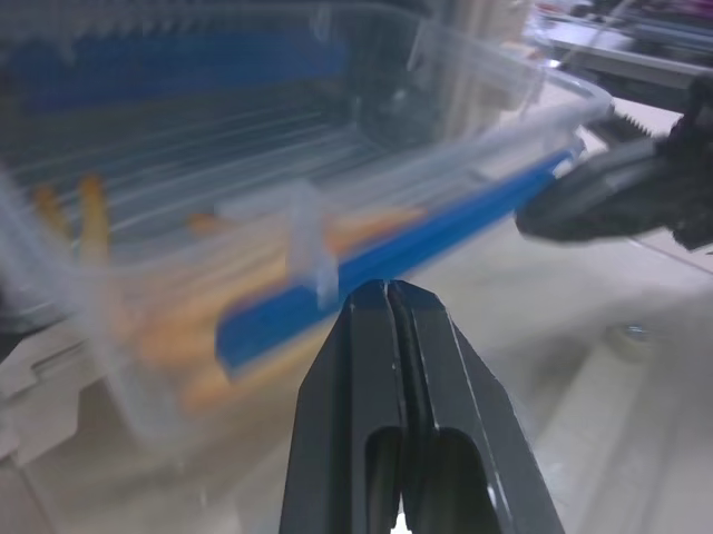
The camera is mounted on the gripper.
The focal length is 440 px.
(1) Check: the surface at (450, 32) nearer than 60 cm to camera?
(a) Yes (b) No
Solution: a
